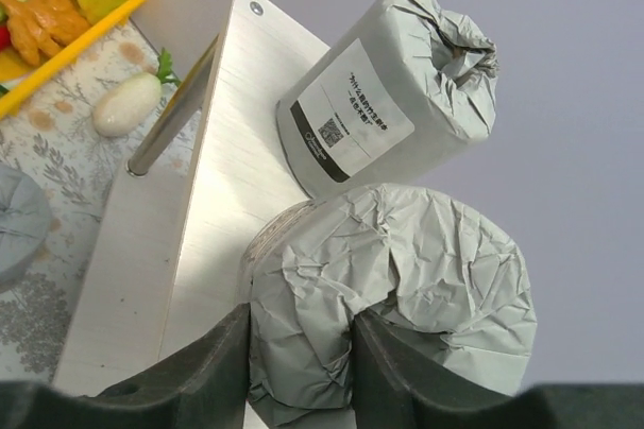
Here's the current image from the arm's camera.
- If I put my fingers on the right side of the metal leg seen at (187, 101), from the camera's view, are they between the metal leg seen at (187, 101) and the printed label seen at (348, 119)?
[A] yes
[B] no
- A
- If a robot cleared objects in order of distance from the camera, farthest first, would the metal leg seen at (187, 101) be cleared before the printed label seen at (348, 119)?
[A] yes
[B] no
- A
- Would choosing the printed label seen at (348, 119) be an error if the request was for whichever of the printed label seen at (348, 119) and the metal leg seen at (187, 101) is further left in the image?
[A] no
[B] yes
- B
